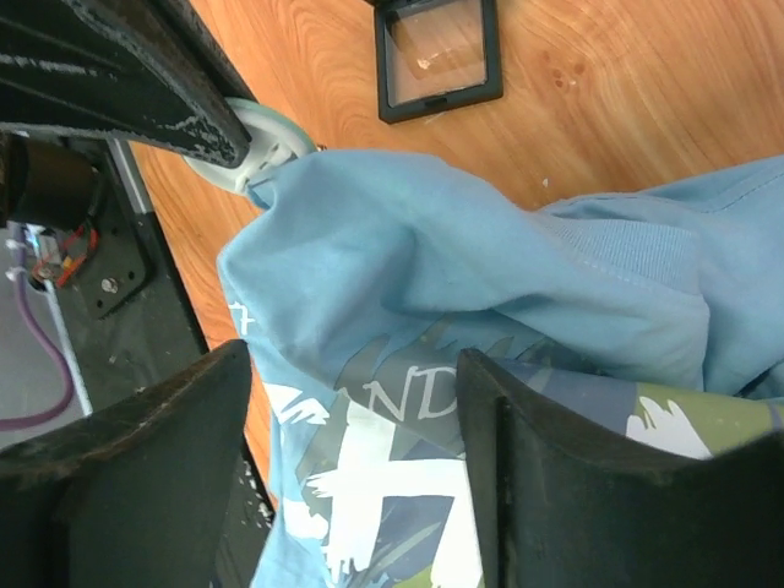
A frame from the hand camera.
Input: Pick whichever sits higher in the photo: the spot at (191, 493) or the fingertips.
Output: The fingertips are higher in the photo.
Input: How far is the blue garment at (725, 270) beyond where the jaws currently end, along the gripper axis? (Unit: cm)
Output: To be level with the blue garment at (725, 270), the gripper must still advance 5 centimetres.
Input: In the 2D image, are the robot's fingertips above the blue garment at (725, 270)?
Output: No.
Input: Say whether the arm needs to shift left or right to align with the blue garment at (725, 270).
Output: In the photo, the blue garment at (725, 270) is found to the right of the gripper.
